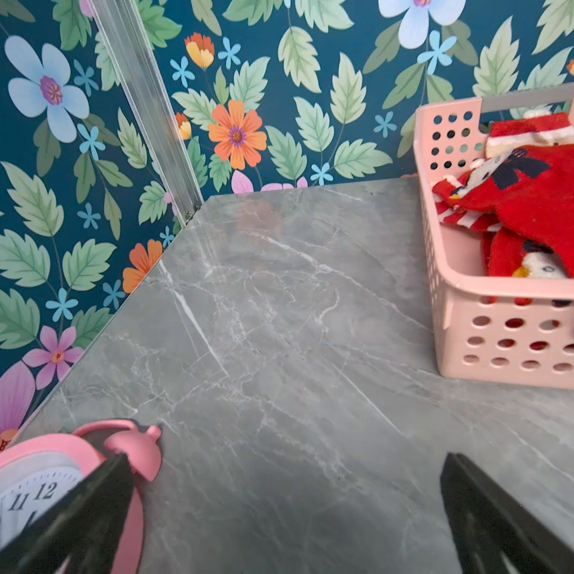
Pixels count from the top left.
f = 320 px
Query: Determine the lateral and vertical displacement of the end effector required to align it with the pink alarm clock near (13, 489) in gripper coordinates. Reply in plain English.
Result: You'd move 14.9 cm to the left and 7.8 cm down.
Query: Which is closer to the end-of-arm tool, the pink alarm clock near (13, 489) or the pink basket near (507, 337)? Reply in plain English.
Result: Go with the pink basket.
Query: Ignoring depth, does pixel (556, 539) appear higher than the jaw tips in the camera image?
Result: No.
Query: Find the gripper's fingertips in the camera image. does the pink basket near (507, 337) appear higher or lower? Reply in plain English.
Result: In the camera image, the pink basket near (507, 337) appears higher than the gripper's fingertips.
